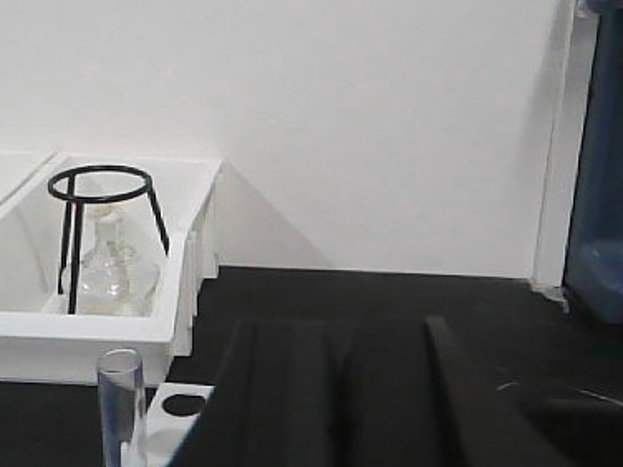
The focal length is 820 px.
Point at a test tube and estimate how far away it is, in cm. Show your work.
Position in the image: (121, 373)
Opposite edges: (103, 440), (145, 437)
Apparent size = sqrt((145 - 103)^2 + (440 - 437)^2) = 42 px
Actual size: about 1.7 cm
Depth = focal length * actual size / apparent size = 820 * 1.7 / 42 = 33.2 cm
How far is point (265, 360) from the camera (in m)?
0.102
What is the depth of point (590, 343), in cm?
69.9
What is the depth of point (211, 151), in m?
0.781
